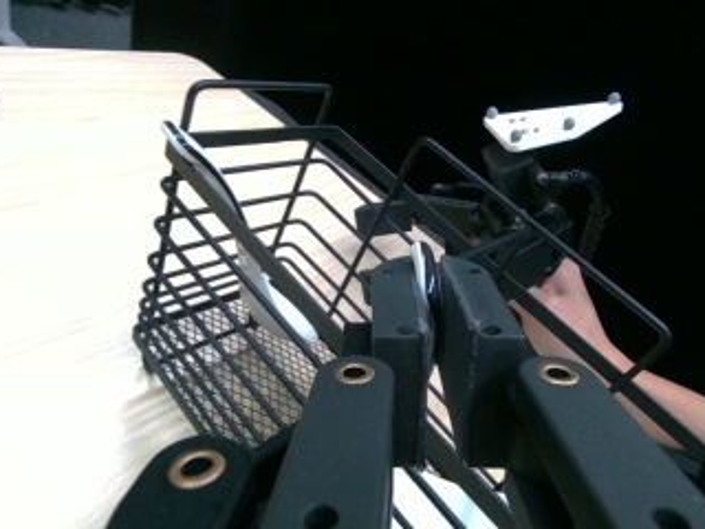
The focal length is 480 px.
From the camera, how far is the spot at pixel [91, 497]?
19.0 cm.
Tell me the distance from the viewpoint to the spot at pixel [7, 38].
168.5 cm.
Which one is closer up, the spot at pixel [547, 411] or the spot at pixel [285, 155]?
The spot at pixel [547, 411].
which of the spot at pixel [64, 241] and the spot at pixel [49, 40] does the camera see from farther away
The spot at pixel [49, 40].
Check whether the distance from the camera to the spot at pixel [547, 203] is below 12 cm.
No.
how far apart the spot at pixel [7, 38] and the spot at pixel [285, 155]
178.2 cm.
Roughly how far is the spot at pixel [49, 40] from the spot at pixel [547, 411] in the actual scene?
225.2 cm.
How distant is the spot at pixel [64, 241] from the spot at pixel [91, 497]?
15.0 cm.
